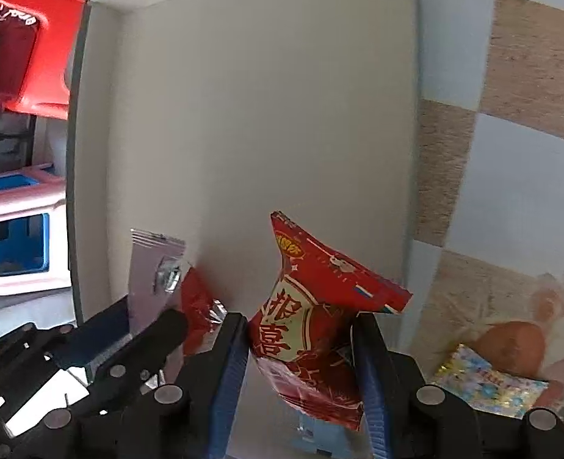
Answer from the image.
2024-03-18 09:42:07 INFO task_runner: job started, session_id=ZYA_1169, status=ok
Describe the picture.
A black gripper holds a shiny red packet over a pale surface, with other packets nearby and a checkered tiled surface on the right.
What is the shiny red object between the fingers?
A red foil packet.
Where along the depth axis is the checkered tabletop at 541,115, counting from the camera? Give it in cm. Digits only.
13.5
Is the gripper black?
Yes, it's black.
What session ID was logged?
The logged session ID is ZYA_1169.
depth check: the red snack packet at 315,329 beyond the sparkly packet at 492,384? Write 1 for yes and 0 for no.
0
